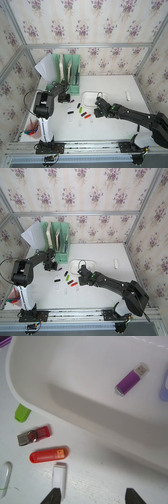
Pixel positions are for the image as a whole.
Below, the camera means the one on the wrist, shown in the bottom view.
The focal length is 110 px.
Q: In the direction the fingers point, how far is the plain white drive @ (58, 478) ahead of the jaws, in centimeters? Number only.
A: 5.7
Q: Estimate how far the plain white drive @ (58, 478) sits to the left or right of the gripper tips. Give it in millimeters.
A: left 49
